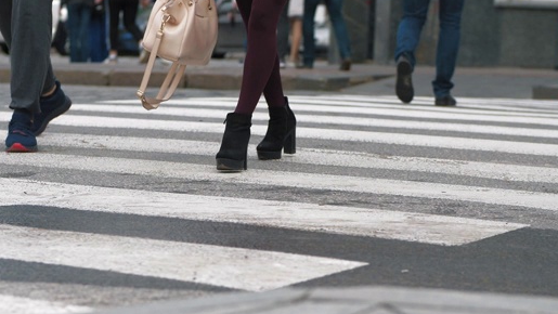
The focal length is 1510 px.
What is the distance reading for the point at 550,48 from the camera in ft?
59.0

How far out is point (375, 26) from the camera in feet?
60.2

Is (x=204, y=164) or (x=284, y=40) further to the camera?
(x=284, y=40)

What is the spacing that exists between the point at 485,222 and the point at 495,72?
39.2 ft

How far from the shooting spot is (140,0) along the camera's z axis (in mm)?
19396

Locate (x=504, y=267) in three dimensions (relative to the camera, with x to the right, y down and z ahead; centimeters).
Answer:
(64, 32, 428)

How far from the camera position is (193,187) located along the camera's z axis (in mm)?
5791

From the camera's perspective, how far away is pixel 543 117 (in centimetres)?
959

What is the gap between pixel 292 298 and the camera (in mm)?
3207

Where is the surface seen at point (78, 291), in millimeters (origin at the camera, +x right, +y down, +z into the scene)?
(-511, 344, 3842)

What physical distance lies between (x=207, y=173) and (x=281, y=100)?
2.15 feet

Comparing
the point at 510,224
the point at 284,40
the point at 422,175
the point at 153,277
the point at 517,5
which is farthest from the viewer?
the point at 517,5

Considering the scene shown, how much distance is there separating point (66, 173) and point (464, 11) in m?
12.4

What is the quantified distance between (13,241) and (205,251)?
2.01ft

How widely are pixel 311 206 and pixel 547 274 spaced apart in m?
1.31

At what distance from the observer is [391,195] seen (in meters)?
5.67

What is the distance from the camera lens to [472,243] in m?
4.66

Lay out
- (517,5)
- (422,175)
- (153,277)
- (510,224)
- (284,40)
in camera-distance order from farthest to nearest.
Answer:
1. (517,5)
2. (284,40)
3. (422,175)
4. (510,224)
5. (153,277)

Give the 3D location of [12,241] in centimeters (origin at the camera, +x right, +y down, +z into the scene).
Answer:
(-81, 26, 457)

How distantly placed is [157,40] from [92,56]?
11659 mm

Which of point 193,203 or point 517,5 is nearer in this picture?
point 193,203

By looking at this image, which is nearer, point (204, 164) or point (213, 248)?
point (213, 248)

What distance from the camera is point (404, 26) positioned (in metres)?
10.5
